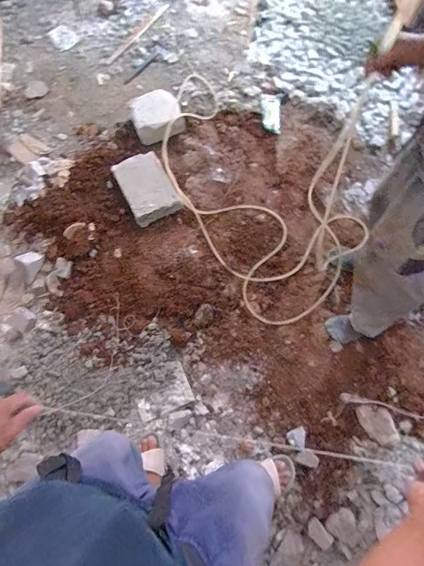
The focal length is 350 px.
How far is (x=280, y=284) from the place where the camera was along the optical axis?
1.398 meters

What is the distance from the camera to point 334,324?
136.3 centimetres

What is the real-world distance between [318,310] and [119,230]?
0.896 m

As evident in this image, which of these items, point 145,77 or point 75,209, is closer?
point 75,209

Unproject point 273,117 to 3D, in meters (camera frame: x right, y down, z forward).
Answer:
(0.298, -0.802, 1.702)

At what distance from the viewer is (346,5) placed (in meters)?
1.971

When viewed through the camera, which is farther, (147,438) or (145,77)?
(145,77)

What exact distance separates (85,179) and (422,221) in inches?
53.69

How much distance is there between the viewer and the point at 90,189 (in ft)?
5.145

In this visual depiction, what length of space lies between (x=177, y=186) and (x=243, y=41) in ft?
3.272

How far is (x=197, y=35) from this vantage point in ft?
6.184

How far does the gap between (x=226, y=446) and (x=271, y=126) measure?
1423 mm

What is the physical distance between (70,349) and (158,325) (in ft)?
1.142

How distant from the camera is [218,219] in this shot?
1.521 metres

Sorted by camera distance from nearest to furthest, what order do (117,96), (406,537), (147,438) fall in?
(406,537), (147,438), (117,96)

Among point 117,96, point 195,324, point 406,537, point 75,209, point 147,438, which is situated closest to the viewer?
point 406,537

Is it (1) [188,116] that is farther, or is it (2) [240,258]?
(1) [188,116]

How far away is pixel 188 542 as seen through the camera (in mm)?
471

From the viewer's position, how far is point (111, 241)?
4.878 feet

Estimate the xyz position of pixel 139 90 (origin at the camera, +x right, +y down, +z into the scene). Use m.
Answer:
(-0.366, -0.967, 1.762)

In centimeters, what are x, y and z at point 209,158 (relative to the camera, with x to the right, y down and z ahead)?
(-1.3, -58.0, 163.8)

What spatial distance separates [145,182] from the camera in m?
1.493

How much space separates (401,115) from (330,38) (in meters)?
0.607
